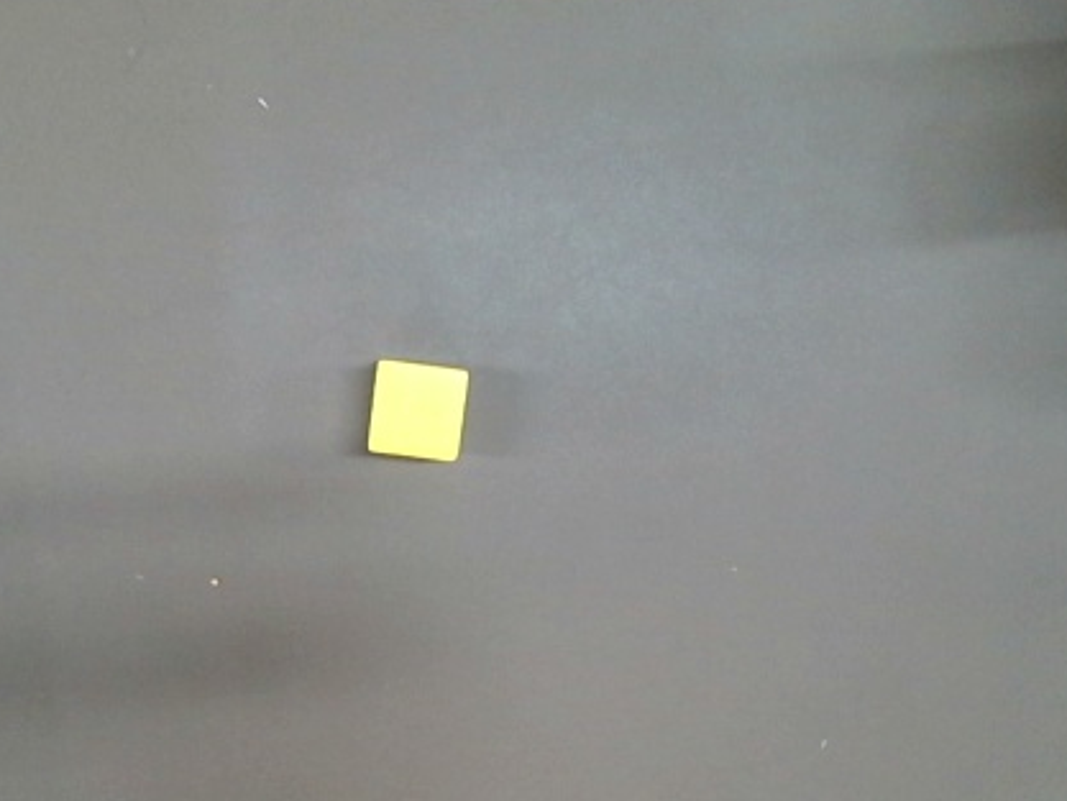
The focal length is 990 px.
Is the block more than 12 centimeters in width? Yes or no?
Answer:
no
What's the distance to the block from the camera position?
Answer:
54.1 centimeters
